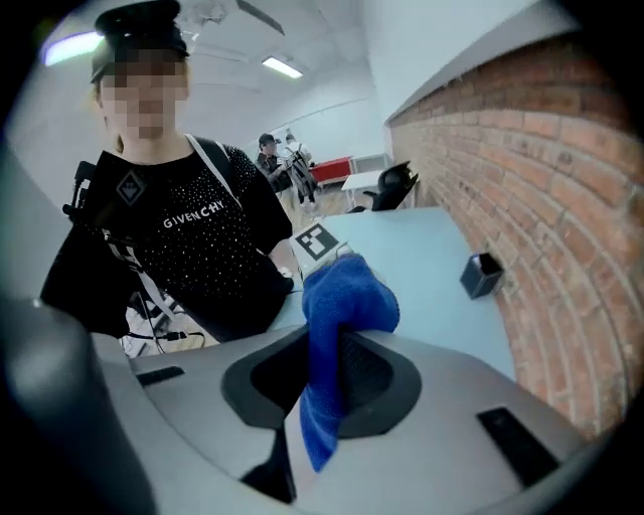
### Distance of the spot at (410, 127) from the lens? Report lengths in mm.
1217

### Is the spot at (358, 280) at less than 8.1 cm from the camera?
no

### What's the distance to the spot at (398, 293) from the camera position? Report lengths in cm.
50.2

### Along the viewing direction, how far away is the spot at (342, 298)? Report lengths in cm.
9.7

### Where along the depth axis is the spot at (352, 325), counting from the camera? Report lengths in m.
0.098

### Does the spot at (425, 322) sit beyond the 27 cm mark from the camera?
yes

